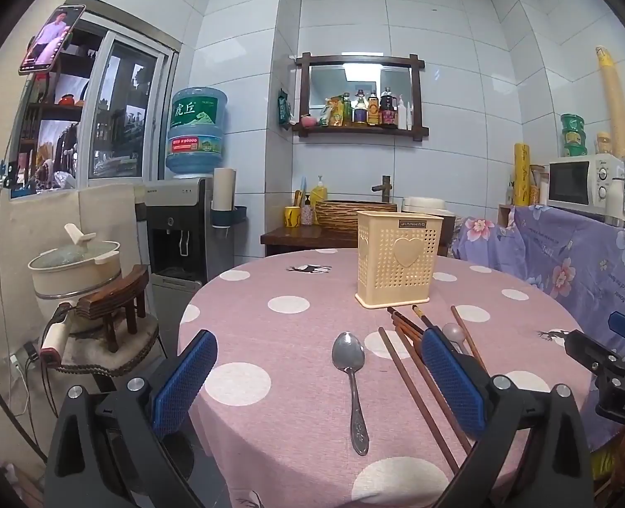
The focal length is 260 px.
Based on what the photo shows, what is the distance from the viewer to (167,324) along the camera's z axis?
105.2 cm

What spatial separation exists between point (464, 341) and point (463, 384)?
0.962 ft

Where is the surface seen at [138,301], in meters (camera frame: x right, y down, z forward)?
(-0.438, 0.117, 0.523)

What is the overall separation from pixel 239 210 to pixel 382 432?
0.984 meters

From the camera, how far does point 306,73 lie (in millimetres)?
1279

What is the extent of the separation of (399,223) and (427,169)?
3.781 feet

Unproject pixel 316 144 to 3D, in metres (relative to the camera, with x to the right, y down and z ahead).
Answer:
(0.023, -0.646, 1.404)

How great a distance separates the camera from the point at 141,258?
967 mm

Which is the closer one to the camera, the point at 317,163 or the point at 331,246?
the point at 331,246

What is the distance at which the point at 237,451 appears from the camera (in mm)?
157

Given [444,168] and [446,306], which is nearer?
[446,306]

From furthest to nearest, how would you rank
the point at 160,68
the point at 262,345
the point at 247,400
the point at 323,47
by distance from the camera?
the point at 323,47
the point at 160,68
the point at 262,345
the point at 247,400

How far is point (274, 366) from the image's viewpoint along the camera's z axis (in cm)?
26.6

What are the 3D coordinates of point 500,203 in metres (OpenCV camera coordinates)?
(1.153, -0.320, 1.239)

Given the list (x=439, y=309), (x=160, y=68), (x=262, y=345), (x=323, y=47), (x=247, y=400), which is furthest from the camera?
(x=323, y=47)

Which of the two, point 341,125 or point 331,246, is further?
point 341,125

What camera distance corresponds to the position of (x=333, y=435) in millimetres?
172

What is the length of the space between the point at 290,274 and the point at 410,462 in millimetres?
480

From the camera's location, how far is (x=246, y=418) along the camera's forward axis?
185 mm

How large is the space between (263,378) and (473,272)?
2.040 feet

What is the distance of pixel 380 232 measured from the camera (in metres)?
0.380

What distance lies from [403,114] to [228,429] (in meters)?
1.483

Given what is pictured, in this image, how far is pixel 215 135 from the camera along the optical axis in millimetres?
951
